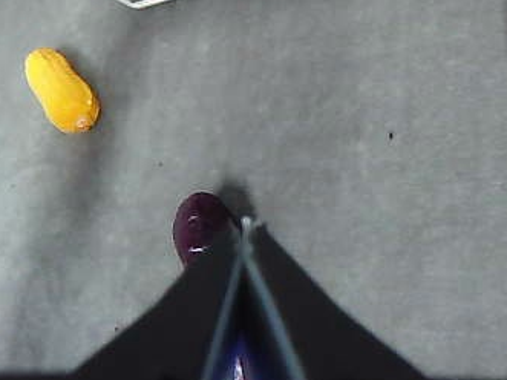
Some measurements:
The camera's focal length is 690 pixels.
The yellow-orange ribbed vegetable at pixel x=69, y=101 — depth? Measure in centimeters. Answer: around 63.0 cm
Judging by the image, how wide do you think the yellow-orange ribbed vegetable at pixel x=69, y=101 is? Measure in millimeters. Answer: around 44 mm
